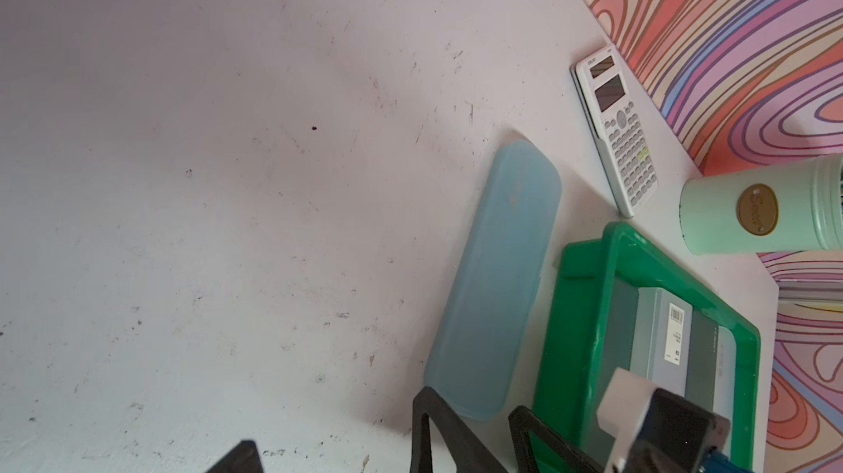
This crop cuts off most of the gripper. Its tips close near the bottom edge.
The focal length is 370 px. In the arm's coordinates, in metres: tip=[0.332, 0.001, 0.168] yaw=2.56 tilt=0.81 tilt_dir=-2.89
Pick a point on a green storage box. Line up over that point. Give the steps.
Green storage box: pixel (559, 406)
Spot straight below the gripper: (288, 364)
Gap right in the picture ≈ 0.211 m
Gap up in the picture ≈ -0.050 m
Picture right, in the arm's axes = (cos(yaw), sin(yaw)) = (cos(2.56), sin(2.56)) = (-0.836, 0.549)
Picture up, in the arm's axes = (-sin(yaw), cos(yaw)) = (-0.549, -0.836)
Move = gap right · picture right + gap up · picture up = 0.211 · (-0.836, 0.549) + (-0.050) · (-0.549, -0.836) = (-0.149, 0.158) m
New position = tip + move = (0.332, 0.001) + (-0.149, 0.158) = (0.183, 0.159) m
Distance to move = √((-0.149)² + 0.158²) = 0.217 m
Already lined up (within 0.02 m)? 0.217 ≥ 0.02, so no
